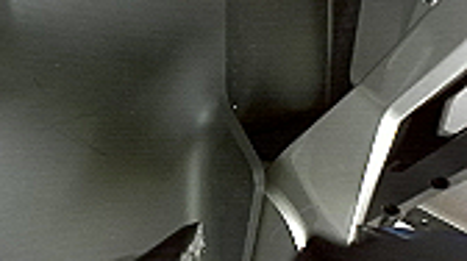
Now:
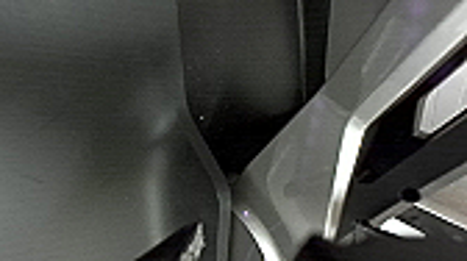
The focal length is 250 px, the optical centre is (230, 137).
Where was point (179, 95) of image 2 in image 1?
[222, 84]
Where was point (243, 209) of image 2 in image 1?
[275, 193]
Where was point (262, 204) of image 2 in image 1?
[294, 188]
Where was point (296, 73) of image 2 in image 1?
[321, 74]
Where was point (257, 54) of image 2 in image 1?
[288, 53]
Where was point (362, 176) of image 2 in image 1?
[394, 165]
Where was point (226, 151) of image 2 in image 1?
[253, 143]
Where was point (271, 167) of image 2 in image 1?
[305, 155]
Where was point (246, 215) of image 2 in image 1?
[278, 198]
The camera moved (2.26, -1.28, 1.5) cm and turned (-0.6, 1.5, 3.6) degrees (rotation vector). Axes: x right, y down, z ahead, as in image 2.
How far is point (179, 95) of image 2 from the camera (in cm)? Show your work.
Match in image 1: (222, 84)
Lens distortion: small
Corrected for the turn = (222, 84) rotated by (0.6, -1.5, -3.6) degrees = (212, 82)
Disparity in x = 212 - 179 = 33 px
Pixels from centre = 212 - 230 = -18 px
Depth = (focal length × move right - pixels from centre × move ahead) / disparity = (250 × 2.26 - (-18) × 1.5) / 33 = (565 - (-27)) / 33 = 592 / 33 = 17.9 cm
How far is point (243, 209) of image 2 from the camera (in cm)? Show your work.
Match in image 1: (275, 193)
Lens distortion: small
Corrected for the turn = (275, 193) rotated by (0.6, -1.5, -3.6) degrees = (272, 187)
Disparity in x = 272 - 243 = 29 px
Pixels from centre = 272 - 230 = 42 px
Depth = (focal length × move right - pixels from centre × move ahead) / disparity = (250 × 2.26 - 42 × 1.5) / 29 = (565 - 63) / 29 = 502 / 29 = 17.3 cm
